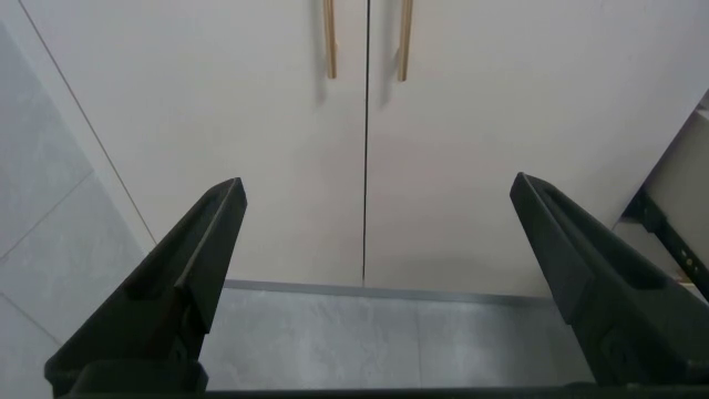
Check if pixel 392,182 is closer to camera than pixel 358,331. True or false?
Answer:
True
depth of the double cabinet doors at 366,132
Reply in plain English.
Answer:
Depth: 47.3 centimeters.
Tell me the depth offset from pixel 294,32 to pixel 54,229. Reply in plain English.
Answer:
Approximately 12.9 centimeters.
